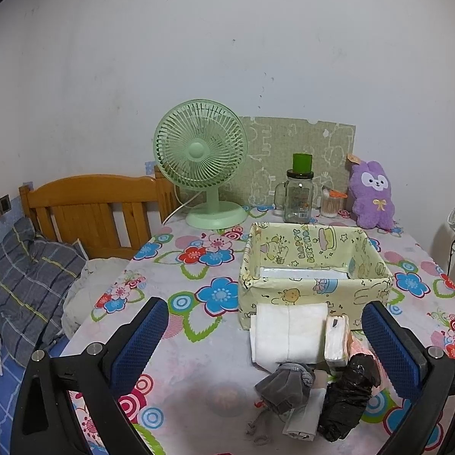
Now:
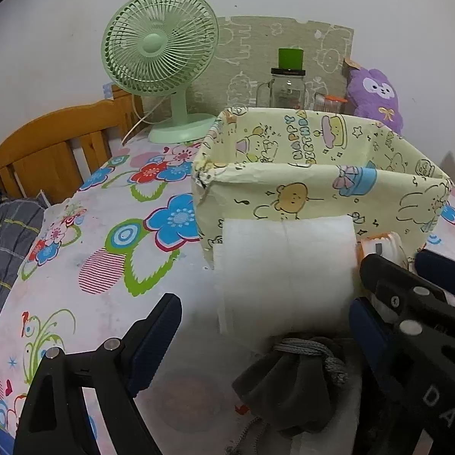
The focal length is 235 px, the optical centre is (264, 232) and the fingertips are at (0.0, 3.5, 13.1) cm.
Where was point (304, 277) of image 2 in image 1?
[296, 335]
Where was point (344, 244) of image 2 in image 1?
[319, 319]
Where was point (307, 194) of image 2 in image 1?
[299, 293]
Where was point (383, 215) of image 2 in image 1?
[344, 302]
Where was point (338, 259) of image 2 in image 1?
[315, 327]
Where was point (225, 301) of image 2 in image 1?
[255, 347]
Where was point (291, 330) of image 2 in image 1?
[288, 360]
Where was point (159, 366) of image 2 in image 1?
[211, 381]
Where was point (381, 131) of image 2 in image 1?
[361, 237]
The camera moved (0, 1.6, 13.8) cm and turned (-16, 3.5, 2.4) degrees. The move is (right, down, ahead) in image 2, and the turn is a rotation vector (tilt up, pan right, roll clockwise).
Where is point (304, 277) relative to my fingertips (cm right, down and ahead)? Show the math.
Same point in image 1: (296, 335)
Lens distortion: too large to triangulate
Estimated depth ≈ 12.3 cm
Right of the camera = (x − centre x) × depth ÷ focal length = (304 − 264) × 12.3 ÷ 235 = 2.1 cm
Down from the camera = (y − centre y) × depth ÷ focal length = (277 − 232) × 12.3 ÷ 235 = 2.4 cm
From the fingertips = (right, down, depth) − fingertips = (2.1, 2.4, 12.3) − (0.0, 3.5, 13.1) = (2.1, -1.1, -0.8) cm
Is that point where the fingertips would close? maybe
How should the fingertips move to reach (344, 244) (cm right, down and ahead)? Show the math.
Same point in image 1: (319, 319)
Lens distortion: too large to triangulate
Estimated depth ≈ 13.4 cm
Right of the camera = (x − centre x) × depth ÷ focal length = (344 − 264) × 13.4 ÷ 235 = 4.6 cm
Down from the camera = (y − centre y) × depth ÷ focal length = (244 − 232) × 13.4 ÷ 235 = 0.7 cm
From the fingertips = (right, down, depth) − fingertips = (4.6, 0.7, 13.4) − (0.0, 3.5, 13.1) = (4.6, -2.8, 0.3) cm
Is that point where the fingertips would close? no
